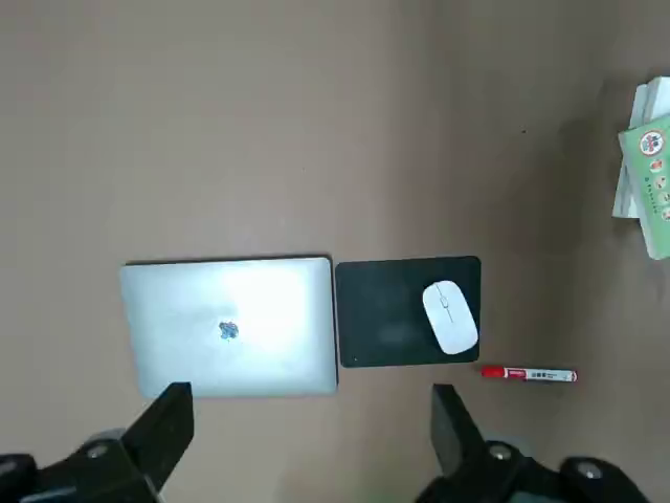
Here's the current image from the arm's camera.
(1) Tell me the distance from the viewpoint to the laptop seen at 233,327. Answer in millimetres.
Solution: about 598 millimetres
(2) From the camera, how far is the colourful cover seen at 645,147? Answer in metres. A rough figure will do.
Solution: about 0.51 metres
